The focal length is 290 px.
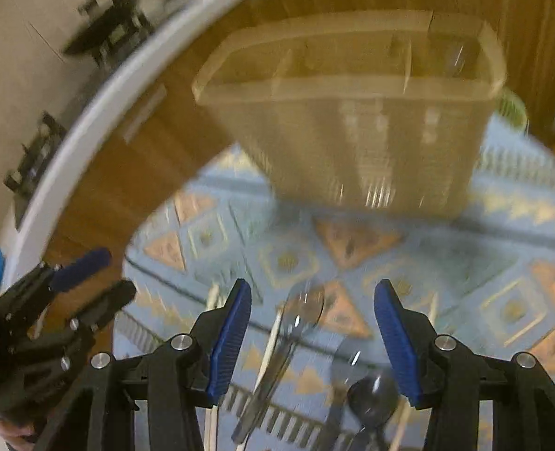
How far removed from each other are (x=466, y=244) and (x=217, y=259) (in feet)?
0.782

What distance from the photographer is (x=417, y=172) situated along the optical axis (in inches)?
6.75

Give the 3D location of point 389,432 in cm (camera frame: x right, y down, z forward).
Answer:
(8.0, 16.2, 16.7)

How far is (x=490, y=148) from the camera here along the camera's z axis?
0.219 meters

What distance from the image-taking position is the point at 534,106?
0.675 metres

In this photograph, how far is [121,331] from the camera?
1.042 ft

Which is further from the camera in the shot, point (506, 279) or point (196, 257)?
point (196, 257)

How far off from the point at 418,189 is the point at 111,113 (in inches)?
21.27

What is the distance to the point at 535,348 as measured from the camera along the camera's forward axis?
5.56 inches

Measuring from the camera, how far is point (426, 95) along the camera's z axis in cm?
10.9

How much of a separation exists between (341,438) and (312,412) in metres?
0.033

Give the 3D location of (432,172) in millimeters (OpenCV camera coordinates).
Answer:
(100, -35, 166)

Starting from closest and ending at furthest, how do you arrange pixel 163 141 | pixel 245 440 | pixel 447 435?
pixel 447 435, pixel 245 440, pixel 163 141

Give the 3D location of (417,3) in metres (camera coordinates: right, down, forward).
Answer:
(0.418, -0.713, 0.629)

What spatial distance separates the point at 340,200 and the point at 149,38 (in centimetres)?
65.2

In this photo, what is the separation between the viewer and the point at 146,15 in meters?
0.841

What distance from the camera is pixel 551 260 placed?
159mm

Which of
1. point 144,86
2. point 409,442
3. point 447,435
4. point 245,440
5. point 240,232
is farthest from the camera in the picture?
point 144,86

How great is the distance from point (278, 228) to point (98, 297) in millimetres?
177

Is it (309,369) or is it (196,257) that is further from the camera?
(196,257)

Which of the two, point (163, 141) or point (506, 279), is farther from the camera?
point (163, 141)

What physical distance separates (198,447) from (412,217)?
0.234m

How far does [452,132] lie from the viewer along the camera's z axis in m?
0.125
